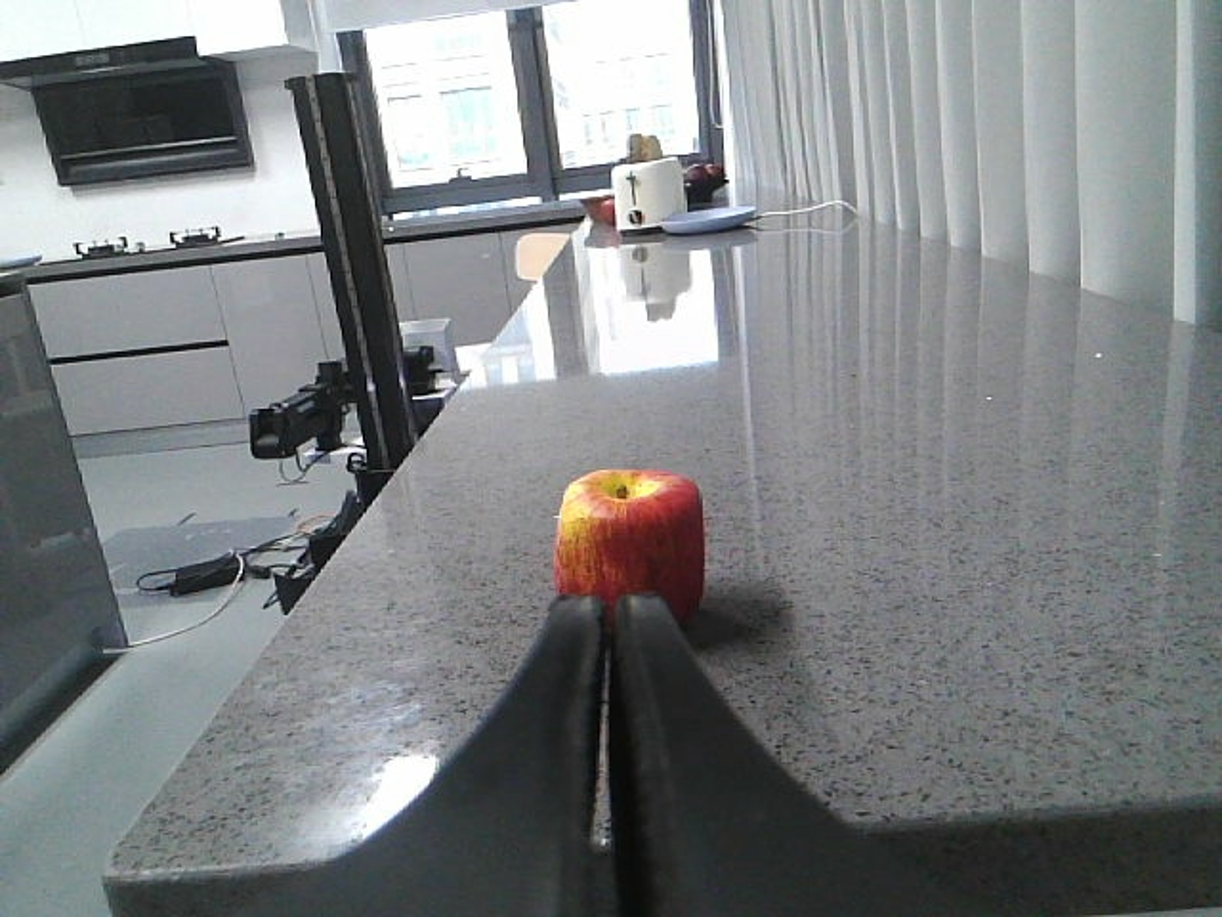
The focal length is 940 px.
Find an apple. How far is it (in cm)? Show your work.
Location: (631, 530)
Edges: (556, 548), (703, 548)
Apparent size = 703 - 556 = 147 px
True size ≈ 6.0 cm
Depth = focal length × true size / apparent size = 940 × 6.0 / 147 = 38.4 cm
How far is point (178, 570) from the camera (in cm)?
281.0
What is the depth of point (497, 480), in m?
0.636
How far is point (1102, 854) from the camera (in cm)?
27.4
